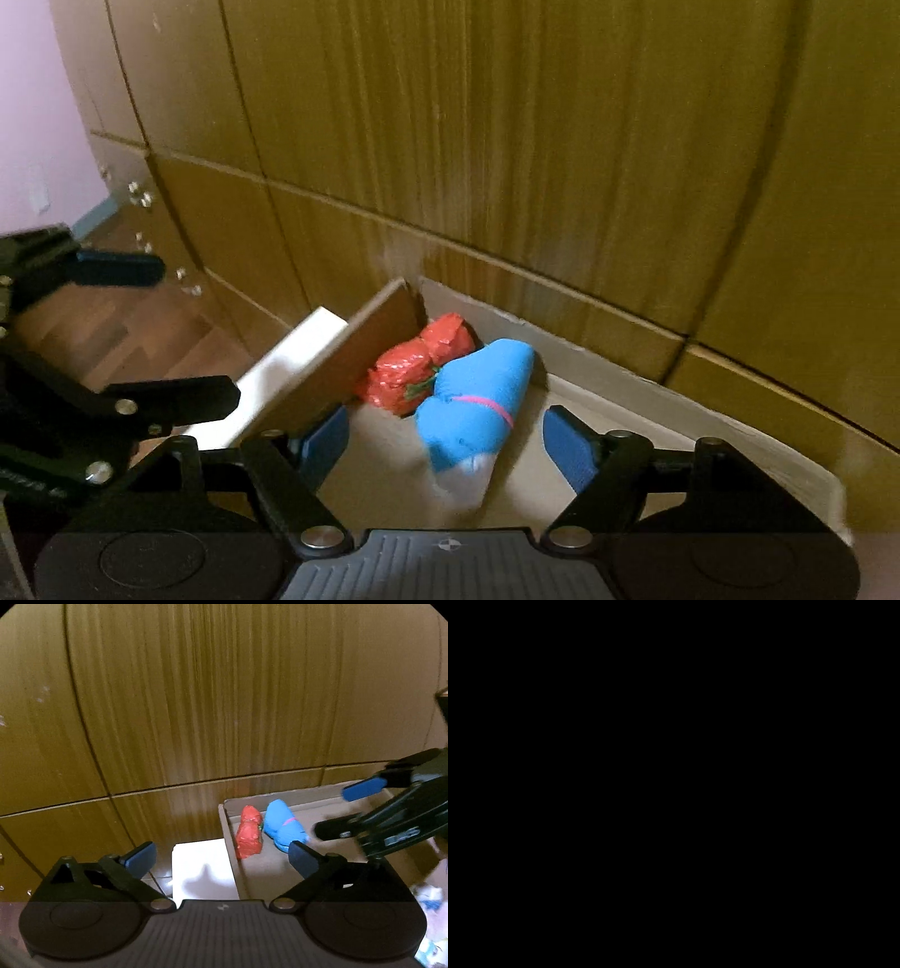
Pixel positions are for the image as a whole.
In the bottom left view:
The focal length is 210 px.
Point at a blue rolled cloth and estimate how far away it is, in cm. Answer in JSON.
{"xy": [284, 825], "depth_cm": 28.5}
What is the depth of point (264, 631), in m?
0.190
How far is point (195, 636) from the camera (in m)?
0.186
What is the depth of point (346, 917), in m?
0.045
